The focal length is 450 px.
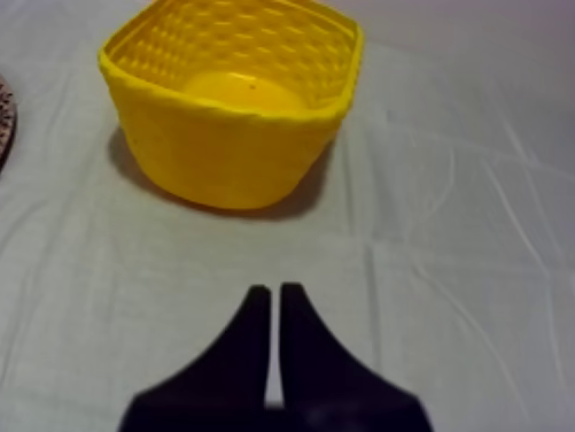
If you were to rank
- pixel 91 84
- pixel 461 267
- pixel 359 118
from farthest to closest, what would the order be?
pixel 359 118, pixel 91 84, pixel 461 267

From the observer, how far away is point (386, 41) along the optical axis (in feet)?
2.007

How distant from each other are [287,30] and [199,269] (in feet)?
0.847

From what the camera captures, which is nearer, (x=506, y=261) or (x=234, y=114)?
(x=234, y=114)

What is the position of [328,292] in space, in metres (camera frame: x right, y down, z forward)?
(0.029, 0.054, 0.313)

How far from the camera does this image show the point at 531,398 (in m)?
0.286

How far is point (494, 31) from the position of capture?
0.582 m

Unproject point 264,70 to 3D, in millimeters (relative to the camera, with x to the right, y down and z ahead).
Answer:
(-24, -153, 453)

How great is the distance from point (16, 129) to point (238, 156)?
8.92 inches

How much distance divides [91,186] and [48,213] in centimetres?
4.1

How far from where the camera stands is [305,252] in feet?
1.087

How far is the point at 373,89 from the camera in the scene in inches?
20.30

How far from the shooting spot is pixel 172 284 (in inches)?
11.34

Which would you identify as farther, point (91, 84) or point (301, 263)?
point (91, 84)

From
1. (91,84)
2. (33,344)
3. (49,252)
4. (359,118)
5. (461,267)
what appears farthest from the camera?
(359,118)

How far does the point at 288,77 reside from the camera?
44.7cm

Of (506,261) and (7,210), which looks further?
(506,261)

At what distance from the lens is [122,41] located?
0.294 m

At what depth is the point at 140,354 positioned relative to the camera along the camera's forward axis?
251 mm

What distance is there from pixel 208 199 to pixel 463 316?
0.708 feet

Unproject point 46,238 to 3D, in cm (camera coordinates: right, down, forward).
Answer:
(-17.2, 1.6, 28.5)

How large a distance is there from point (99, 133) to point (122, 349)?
202 millimetres

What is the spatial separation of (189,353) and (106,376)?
0.054m
